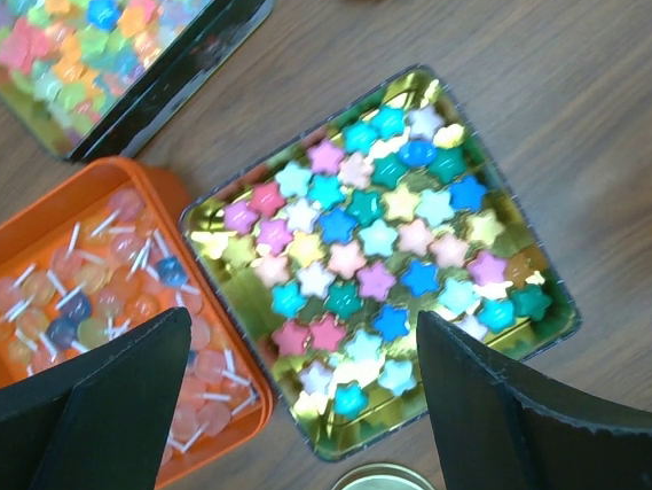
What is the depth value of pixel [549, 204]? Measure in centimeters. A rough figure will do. 29 cm from the camera.
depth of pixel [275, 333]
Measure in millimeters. Close to 292 mm.
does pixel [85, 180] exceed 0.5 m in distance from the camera Nope.
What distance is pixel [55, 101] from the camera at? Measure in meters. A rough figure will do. Roughly 0.30 m.
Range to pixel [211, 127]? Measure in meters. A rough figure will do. Pixel [211, 127] sits about 0.31 m away.
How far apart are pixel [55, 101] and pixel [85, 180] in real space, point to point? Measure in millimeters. They're about 78 mm apart.
